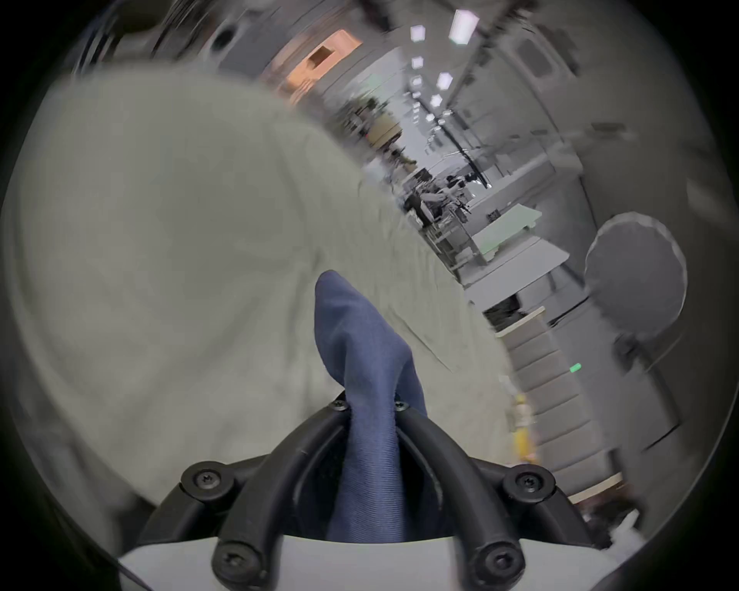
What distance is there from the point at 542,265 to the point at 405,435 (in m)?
3.45

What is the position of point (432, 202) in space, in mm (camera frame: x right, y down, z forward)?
(1220, -1843, 3967)

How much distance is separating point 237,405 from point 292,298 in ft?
0.44

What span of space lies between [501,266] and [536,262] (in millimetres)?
740

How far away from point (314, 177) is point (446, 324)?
530mm

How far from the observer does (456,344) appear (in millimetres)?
588

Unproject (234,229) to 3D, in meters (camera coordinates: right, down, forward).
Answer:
(-0.160, -0.080, 0.221)

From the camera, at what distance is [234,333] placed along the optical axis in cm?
17.1

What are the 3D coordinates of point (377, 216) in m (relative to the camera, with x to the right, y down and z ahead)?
(0.022, -0.252, 0.657)

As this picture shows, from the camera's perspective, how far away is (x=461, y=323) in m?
0.76

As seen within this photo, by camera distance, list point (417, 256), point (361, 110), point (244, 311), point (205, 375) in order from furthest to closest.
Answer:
point (361, 110)
point (417, 256)
point (244, 311)
point (205, 375)

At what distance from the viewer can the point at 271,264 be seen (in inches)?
9.58

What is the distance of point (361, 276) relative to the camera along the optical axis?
386 millimetres

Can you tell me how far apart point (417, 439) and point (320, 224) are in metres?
0.37

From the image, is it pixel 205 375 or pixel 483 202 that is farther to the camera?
pixel 483 202

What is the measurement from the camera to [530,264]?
8.899ft

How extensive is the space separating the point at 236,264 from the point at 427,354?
0.37 metres

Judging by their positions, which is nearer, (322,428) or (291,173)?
(322,428)

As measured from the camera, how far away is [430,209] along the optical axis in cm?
411.6

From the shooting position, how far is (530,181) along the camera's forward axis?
4.49 meters

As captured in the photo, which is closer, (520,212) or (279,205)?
(279,205)

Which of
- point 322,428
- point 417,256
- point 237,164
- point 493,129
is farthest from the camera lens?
point 493,129

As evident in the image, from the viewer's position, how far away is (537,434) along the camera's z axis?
72.5cm
